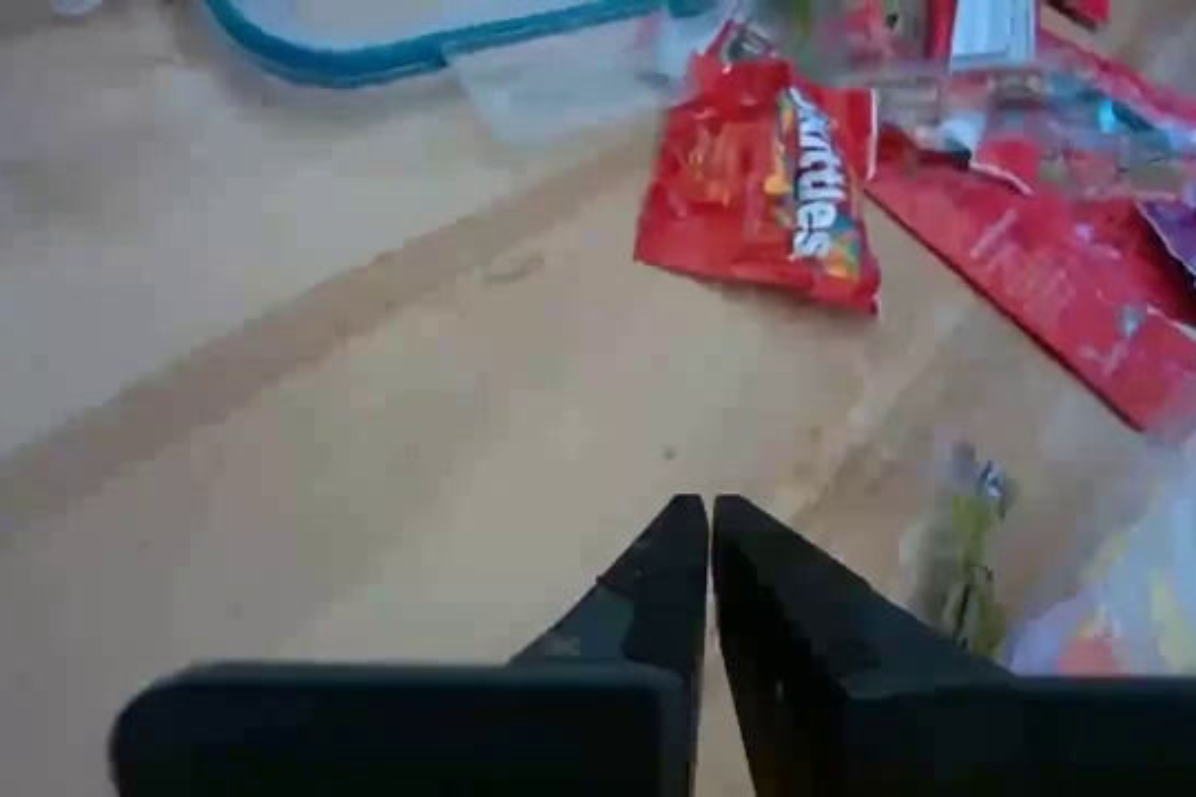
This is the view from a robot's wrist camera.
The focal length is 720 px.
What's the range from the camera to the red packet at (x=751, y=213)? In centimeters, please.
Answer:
approximately 21.4 centimeters
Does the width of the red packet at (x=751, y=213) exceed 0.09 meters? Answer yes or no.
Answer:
no
